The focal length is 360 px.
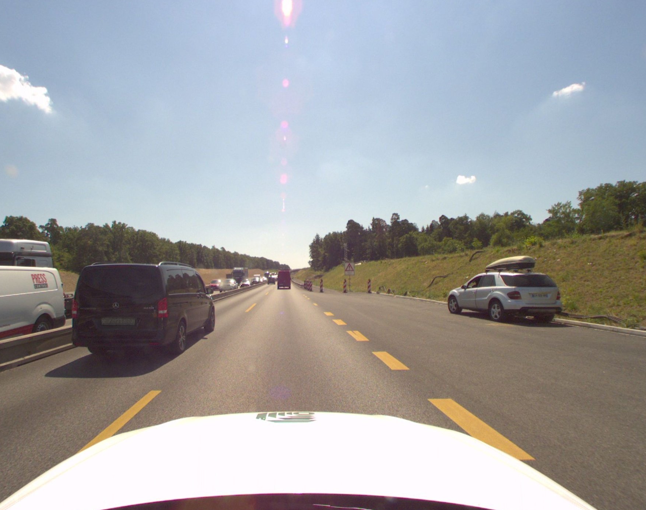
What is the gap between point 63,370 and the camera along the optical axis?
549 centimetres

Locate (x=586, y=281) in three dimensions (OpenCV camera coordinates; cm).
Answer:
(1063, 113, 1603)

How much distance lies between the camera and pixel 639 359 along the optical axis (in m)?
7.20

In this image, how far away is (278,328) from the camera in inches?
436

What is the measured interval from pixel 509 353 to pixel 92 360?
26.6 feet

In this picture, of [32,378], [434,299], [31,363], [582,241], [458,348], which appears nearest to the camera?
[32,378]

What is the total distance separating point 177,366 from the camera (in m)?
6.00

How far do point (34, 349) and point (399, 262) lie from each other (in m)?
43.5

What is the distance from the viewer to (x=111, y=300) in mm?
5363

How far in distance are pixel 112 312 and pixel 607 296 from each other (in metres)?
16.2

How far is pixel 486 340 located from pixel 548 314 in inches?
207

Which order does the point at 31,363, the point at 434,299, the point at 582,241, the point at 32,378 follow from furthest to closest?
the point at 434,299 > the point at 582,241 > the point at 31,363 > the point at 32,378

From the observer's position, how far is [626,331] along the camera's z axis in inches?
427

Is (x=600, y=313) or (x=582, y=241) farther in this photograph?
(x=582, y=241)

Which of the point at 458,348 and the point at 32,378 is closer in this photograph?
the point at 32,378

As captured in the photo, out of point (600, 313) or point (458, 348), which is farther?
point (600, 313)

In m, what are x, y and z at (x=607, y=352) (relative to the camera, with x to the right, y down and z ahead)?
(5.64, 1.96, 7.84)

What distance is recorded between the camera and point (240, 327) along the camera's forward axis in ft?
36.1

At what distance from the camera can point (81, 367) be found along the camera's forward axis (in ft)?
18.6

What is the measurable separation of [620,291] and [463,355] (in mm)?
10224

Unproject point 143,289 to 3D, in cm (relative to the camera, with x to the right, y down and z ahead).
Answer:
(-297, 55, 553)

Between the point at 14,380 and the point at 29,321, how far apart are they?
2.94 metres

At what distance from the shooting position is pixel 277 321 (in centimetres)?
1283
